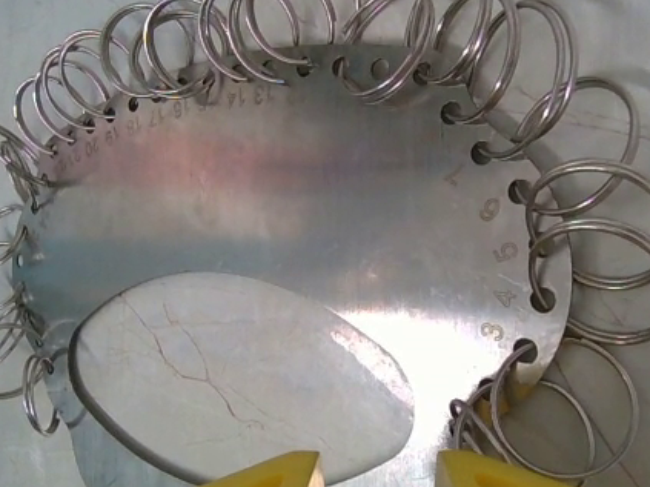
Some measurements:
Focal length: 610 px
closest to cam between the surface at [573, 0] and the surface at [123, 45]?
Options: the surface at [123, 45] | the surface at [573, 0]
the surface at [573, 0]
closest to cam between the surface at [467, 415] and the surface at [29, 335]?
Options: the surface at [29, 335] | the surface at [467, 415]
the surface at [467, 415]
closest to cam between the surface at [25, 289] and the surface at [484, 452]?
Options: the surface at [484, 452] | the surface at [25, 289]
the surface at [484, 452]
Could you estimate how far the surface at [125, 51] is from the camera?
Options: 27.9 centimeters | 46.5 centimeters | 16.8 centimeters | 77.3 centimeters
16.8 centimeters
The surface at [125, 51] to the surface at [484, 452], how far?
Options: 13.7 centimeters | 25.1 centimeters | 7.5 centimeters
13.7 centimeters
